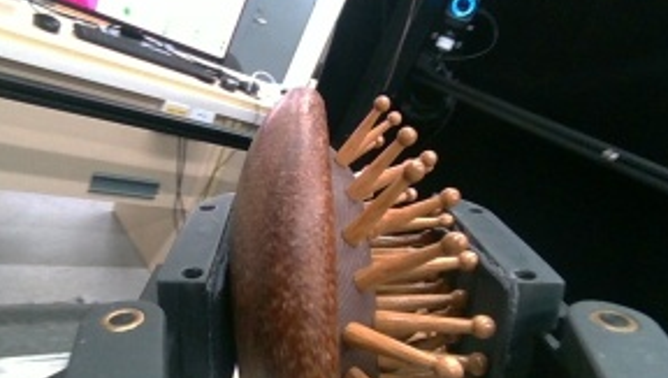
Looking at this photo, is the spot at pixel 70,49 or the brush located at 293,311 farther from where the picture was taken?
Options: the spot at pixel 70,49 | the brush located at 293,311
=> the spot at pixel 70,49
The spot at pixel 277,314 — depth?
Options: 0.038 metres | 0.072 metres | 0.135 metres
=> 0.072 metres
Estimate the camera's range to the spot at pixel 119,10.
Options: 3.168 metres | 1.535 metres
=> 1.535 metres
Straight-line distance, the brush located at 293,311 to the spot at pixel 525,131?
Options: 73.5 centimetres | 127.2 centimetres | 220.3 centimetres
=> 127.2 centimetres
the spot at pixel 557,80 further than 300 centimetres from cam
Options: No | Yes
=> No
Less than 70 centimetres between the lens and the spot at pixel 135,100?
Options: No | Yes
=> No
